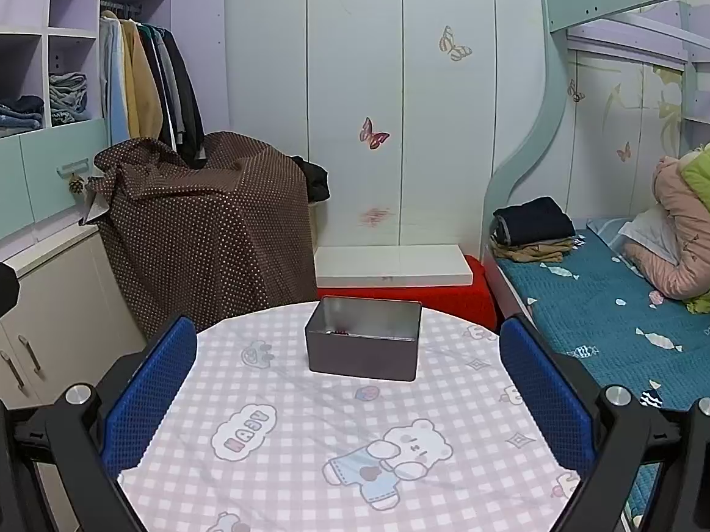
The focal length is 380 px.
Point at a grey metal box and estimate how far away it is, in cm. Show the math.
Position in the image: (364, 346)
Opposite edges: (304, 333), (419, 342)
Size in the image = √((419 − 304)² + (342 − 333)²) = 115 px
Real size ≈ 14.1 cm
Distance from the camera = focal length × real size ÷ size in the image = 380 × 14.1 ÷ 115 = 46.6 cm
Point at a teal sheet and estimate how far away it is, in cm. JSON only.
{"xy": [652, 337], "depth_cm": 77.8}
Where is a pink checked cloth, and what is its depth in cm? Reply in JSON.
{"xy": [322, 448], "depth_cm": 34.3}
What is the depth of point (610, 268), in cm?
118.7
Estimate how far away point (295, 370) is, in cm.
47.1
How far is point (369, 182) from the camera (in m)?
1.60
